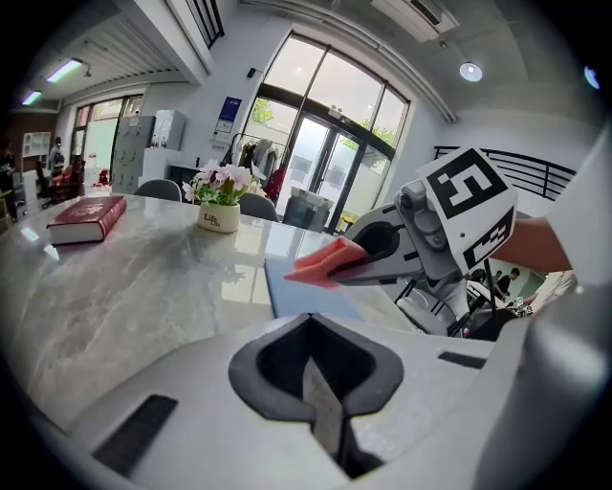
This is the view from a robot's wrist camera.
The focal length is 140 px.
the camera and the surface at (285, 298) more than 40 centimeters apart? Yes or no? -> no
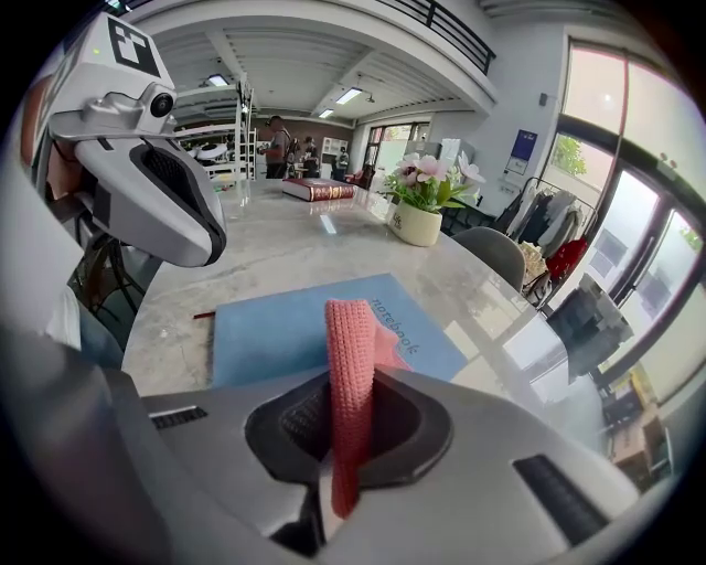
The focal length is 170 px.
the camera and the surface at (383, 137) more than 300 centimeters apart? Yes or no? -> yes
